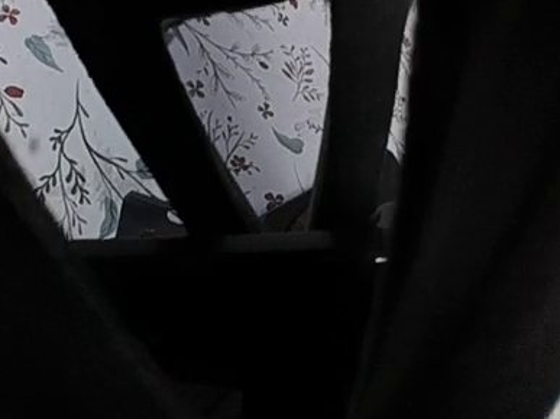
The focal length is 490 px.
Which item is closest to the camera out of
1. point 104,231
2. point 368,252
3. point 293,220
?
point 368,252

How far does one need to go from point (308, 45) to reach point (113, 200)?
213 millimetres

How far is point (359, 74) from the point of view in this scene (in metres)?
0.082

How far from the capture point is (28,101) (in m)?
0.249

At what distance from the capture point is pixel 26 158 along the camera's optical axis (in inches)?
9.54

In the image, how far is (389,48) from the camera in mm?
81

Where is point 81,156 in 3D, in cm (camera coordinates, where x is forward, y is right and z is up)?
(26.1, -11.2, 2.8)

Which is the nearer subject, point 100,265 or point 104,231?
point 100,265

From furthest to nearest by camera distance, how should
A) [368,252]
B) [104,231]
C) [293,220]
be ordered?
[293,220], [104,231], [368,252]

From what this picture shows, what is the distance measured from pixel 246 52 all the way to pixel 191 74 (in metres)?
0.053

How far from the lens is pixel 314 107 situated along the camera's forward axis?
1.222 ft

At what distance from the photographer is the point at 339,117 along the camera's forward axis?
0.279 ft

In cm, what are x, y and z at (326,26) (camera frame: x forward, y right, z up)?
(40.7, 4.2, 15.8)

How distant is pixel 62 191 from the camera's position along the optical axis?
250 mm

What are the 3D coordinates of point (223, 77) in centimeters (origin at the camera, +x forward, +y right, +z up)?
(33.1, -3.9, 9.1)

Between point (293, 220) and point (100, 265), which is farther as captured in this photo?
point (293, 220)

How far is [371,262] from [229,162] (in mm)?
257

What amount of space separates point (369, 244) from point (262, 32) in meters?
0.331

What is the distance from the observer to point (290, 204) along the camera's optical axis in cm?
32.6

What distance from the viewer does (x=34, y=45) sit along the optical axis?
258 millimetres

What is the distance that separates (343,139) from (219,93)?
25.4 cm

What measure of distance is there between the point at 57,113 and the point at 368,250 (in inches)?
9.65
